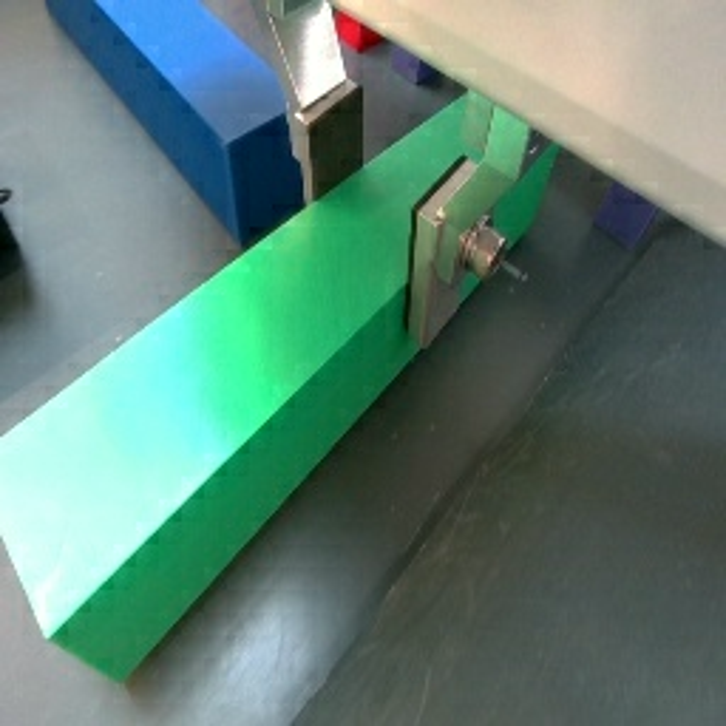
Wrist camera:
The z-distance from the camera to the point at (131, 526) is 9.4 cm.
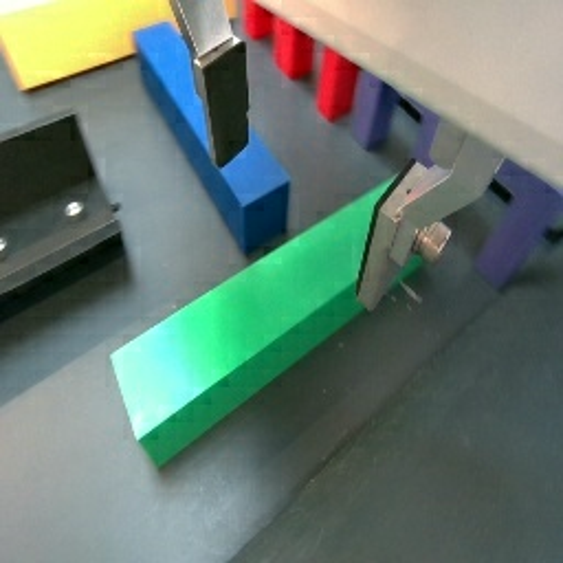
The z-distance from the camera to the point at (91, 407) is 19.2 cm.
